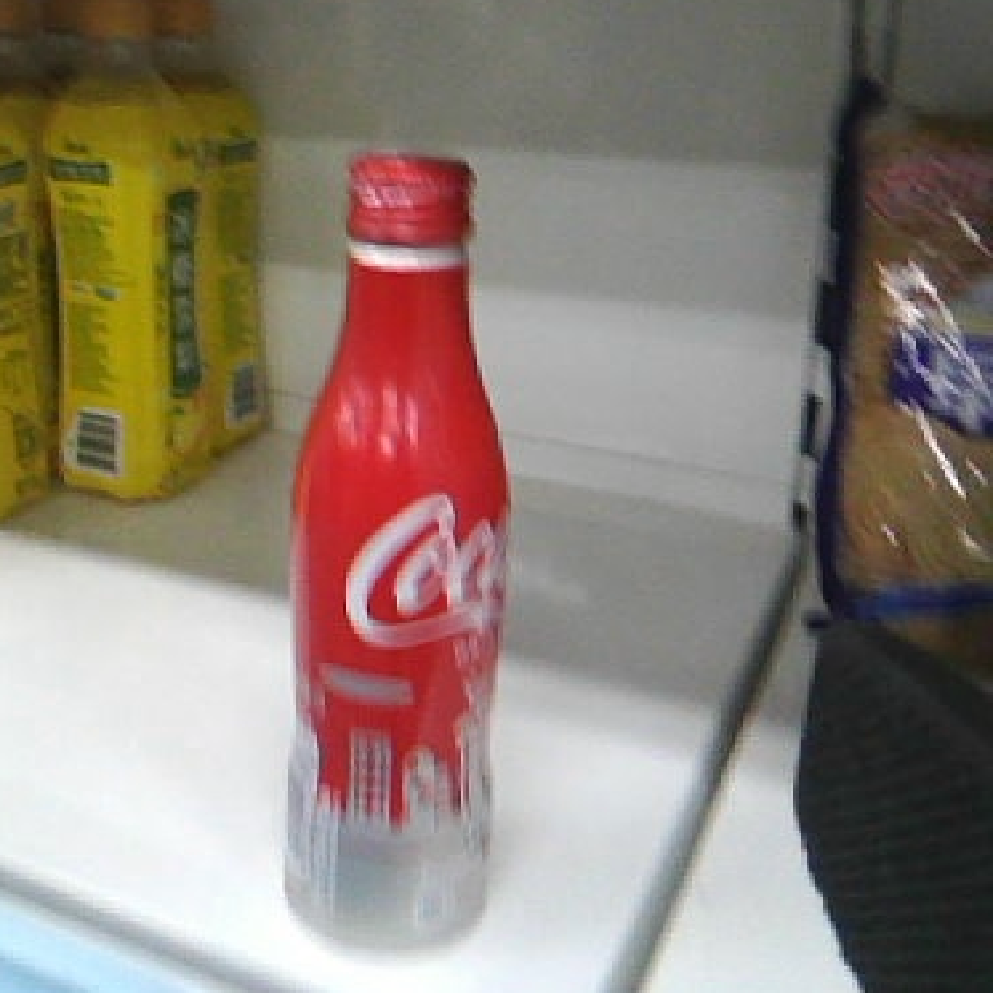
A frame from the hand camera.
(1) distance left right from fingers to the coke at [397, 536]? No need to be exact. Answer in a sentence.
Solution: In the left-right direction, the coke at [397, 536] is displaced from the claw by 1 centimeter right.
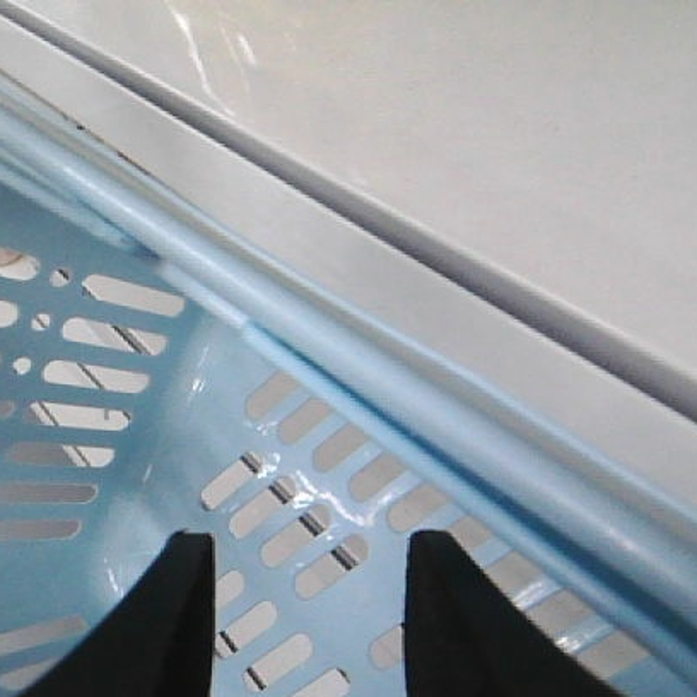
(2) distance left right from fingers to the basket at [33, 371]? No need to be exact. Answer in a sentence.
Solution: In the left-right direction, the basket at [33, 371] is displaced from the claw by 10 centimeters left.
